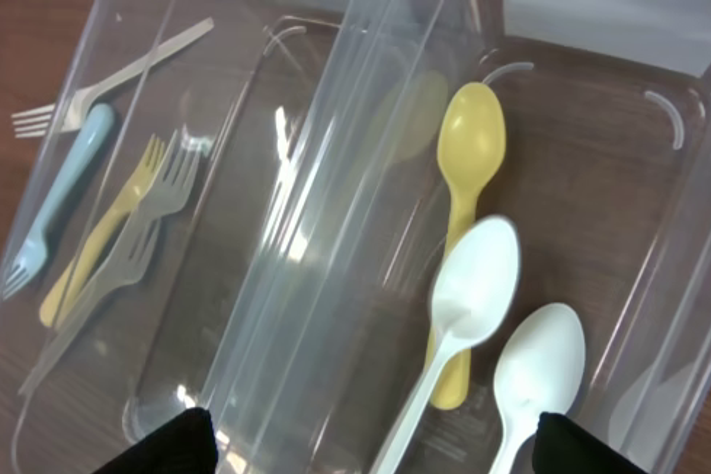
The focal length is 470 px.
The in-plane displacement between the gripper axis and the white fork @ <31, 121> amounts to 0.269 m left and 0.019 m up.
From the fingertips, the distance to the white spoon @ <480, 271> comes to 0.135 m.
